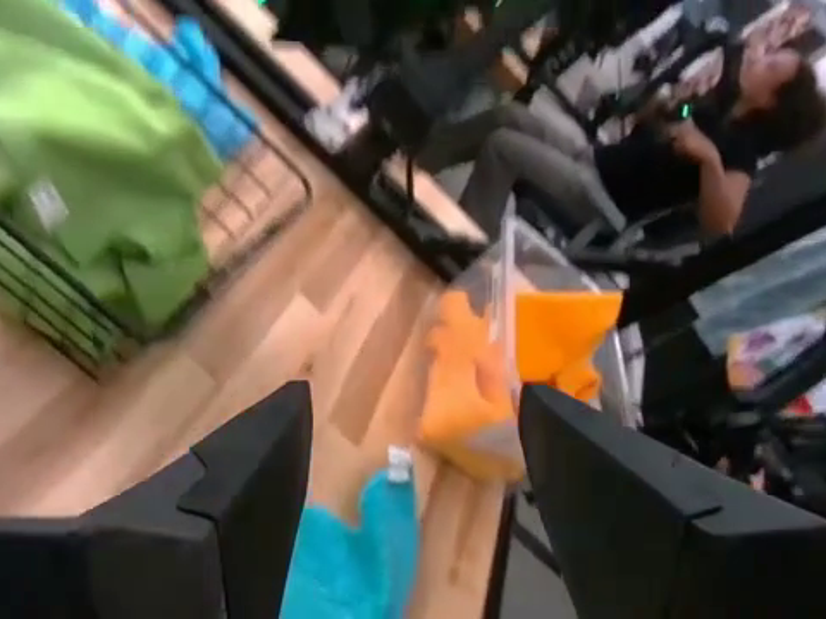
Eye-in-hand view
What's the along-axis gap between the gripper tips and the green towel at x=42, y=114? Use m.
approximately 0.262 m

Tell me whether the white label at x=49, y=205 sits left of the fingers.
yes

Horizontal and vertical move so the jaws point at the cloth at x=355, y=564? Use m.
0.024 m left and 0.278 m down

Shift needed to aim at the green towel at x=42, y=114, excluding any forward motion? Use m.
0.213 m left and 0.055 m up

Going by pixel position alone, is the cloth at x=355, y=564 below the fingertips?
yes

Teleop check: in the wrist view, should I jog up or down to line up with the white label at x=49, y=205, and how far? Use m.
0.003 m up

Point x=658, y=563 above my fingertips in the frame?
no

